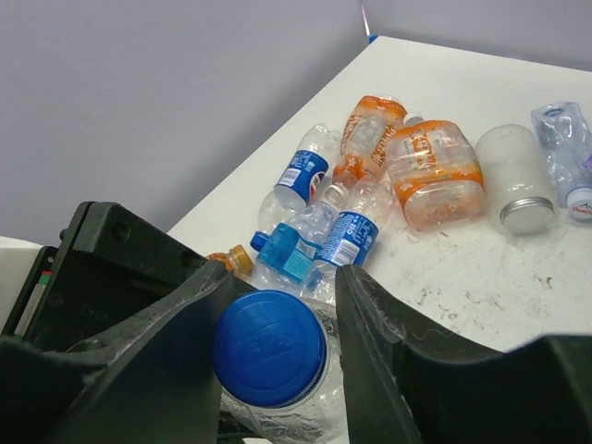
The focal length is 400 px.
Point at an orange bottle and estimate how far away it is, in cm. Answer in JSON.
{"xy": [435, 173], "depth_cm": 49.5}
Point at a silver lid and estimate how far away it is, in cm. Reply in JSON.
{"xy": [527, 213], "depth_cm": 44.0}
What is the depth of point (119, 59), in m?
0.582
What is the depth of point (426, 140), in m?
0.534
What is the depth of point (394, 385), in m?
0.063
